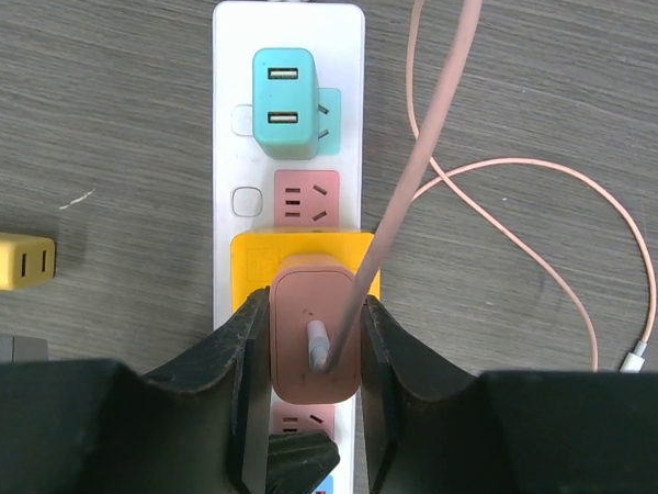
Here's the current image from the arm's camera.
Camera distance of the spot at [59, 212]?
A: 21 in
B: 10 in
B: 10 in
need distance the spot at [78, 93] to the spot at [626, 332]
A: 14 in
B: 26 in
A: 14 in
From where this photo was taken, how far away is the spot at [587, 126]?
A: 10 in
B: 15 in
A: 10 in
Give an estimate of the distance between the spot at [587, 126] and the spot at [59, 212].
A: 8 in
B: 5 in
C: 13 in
C: 13 in
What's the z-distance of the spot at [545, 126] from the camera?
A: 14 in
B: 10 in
B: 10 in
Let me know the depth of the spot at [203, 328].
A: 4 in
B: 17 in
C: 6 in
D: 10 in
D: 10 in
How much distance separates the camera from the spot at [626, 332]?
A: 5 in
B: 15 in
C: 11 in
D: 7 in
C: 11 in
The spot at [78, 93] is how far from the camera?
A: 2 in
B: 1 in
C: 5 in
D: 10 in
D: 10 in
